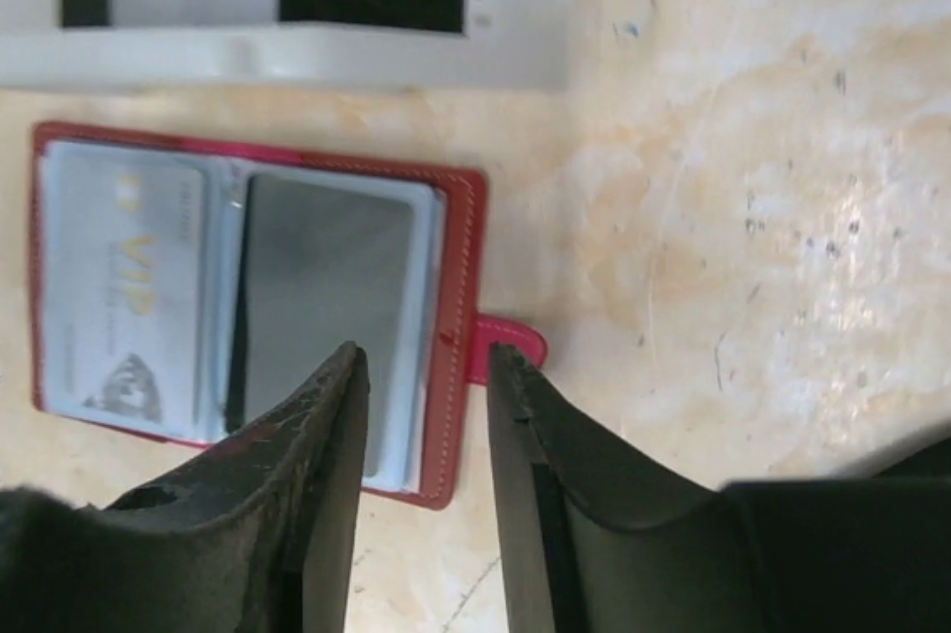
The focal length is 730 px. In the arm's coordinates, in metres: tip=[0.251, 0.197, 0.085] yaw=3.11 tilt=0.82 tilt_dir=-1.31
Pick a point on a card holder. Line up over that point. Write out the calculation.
Card holder: at (461, 333)
Going straight down, the gripper lands at: (500, 304)
Gap right in the image ≈ -0.011 m
Gap up in the image ≈ -0.009 m
Image right, in the arm's axes = (cos(yaw), sin(yaw)) = (cos(3.11), sin(3.11)) = (-1.000, 0.032)
Image up, in the arm's axes = (-sin(yaw), cos(yaw)) = (-0.032, -1.000)
Move = gap right × image right + gap up × image up = -0.011 × (-1.000, 0.032) + (-0.009) × (-0.032, -1.000) = (0.011, 0.009) m
New position = tip + move = (0.251, 0.197) + (0.011, 0.009) = (0.262, 0.206) m
Distance to move = √(0.011² + 0.009²) = 0.014 m
Already lined up (within 0.02 m)? 0.014 < 0.02, so yes
